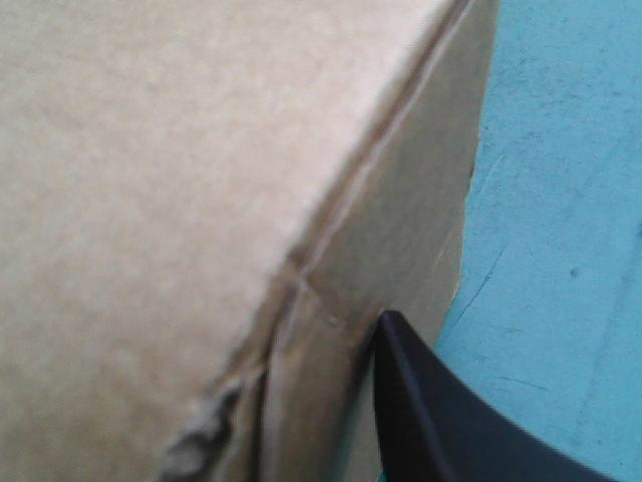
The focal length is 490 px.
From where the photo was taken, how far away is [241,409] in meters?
0.065

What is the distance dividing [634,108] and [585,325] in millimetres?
109

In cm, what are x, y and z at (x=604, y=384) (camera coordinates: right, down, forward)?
(11.2, 6.6, 19.8)

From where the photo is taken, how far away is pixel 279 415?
76mm

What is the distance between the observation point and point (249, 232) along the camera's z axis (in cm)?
7.1

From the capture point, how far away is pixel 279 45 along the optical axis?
3.48 inches

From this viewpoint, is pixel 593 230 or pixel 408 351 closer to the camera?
pixel 408 351

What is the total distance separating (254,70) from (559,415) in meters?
0.184

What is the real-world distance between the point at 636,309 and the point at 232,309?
0.200 m

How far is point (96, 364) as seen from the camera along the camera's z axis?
2.57 inches

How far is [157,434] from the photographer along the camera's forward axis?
61 mm

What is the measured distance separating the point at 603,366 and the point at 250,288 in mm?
187

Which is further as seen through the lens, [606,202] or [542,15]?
[542,15]

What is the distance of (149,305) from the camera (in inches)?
2.67

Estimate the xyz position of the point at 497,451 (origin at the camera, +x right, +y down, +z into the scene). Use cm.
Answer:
(2.3, 3.1, 6.6)

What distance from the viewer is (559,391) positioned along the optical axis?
0.200m

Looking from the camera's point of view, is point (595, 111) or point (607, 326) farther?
point (595, 111)

